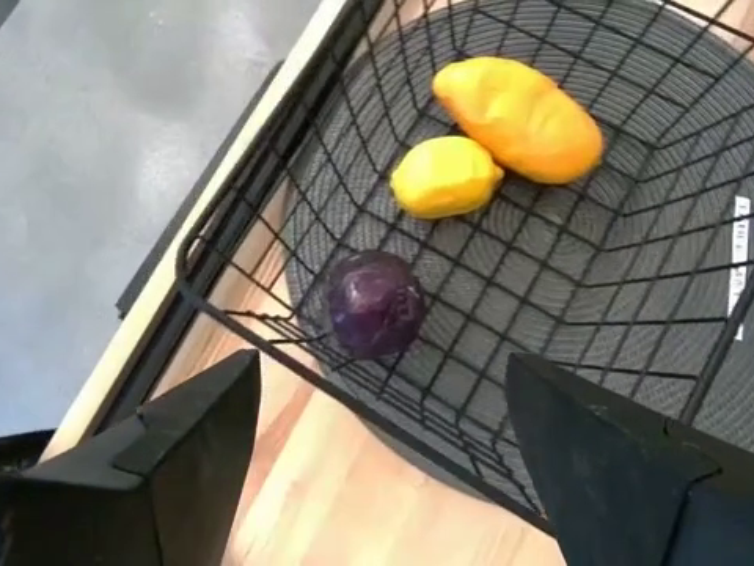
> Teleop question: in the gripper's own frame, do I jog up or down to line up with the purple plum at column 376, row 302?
down
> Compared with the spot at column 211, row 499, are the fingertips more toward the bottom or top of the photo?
top
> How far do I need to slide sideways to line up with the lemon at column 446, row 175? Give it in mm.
right: 50 millimeters
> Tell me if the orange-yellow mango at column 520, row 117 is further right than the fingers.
yep
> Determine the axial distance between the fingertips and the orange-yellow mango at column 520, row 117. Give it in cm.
23.3 centimeters
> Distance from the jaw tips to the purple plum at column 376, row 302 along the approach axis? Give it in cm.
17.1 centimeters
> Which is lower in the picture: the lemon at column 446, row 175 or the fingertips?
the fingertips
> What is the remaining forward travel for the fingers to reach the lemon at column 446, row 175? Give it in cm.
22.1 centimeters
